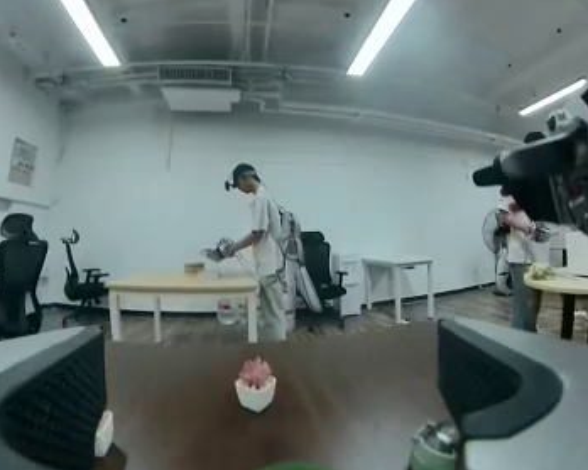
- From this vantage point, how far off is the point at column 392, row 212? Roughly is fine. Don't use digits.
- thirteen feet
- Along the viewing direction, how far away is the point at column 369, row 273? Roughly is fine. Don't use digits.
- twelve feet
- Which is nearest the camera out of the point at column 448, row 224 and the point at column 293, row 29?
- the point at column 293, row 29
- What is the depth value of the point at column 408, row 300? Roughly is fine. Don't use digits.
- thirteen feet
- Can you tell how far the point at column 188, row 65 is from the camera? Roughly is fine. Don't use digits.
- eight feet
